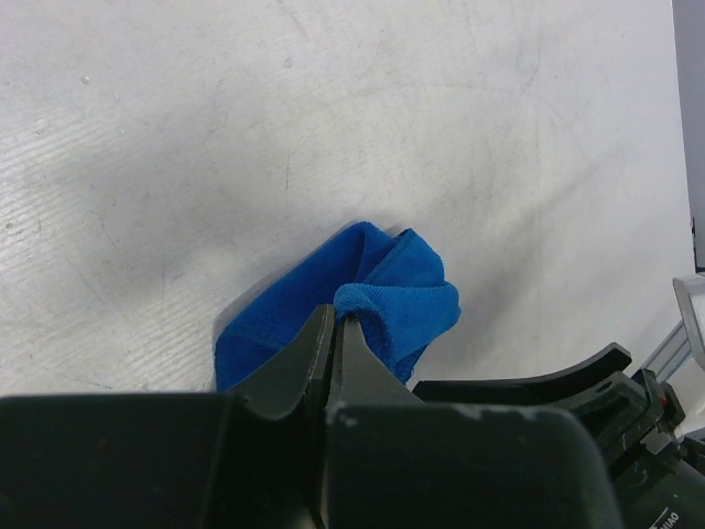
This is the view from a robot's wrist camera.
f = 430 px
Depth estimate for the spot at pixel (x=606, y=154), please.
40.3 centimeters
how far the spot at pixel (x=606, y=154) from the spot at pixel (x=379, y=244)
28.3 centimeters
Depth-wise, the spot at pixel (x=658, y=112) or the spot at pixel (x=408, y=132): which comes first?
the spot at pixel (x=408, y=132)
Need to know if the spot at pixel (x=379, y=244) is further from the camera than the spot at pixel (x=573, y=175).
no
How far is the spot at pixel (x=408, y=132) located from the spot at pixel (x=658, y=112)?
32.9 centimeters
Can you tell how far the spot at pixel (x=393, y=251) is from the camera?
25.2 centimeters
